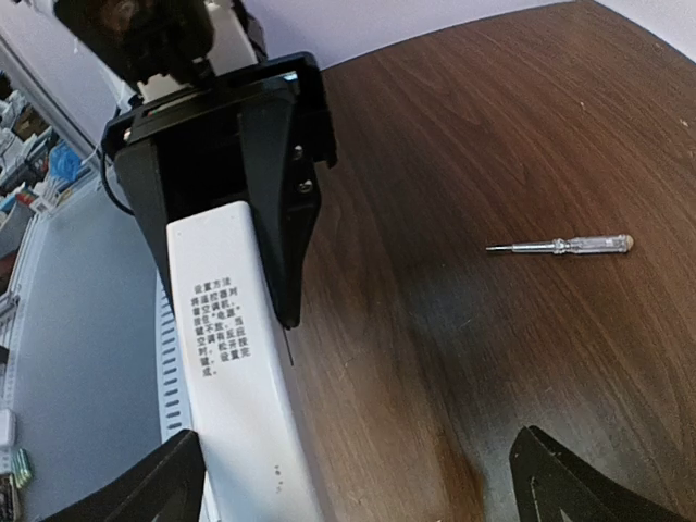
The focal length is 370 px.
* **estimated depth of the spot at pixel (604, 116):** 33.6 cm
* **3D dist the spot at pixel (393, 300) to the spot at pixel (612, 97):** 37.3 cm
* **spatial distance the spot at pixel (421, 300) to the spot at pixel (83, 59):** 60.9 cm
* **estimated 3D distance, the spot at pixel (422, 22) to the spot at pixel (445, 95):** 21.5 cm
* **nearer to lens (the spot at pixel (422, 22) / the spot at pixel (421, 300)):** The spot at pixel (421, 300)
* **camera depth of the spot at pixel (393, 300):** 29.8 cm
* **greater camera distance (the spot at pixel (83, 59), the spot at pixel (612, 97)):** The spot at pixel (83, 59)
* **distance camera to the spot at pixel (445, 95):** 41.6 cm
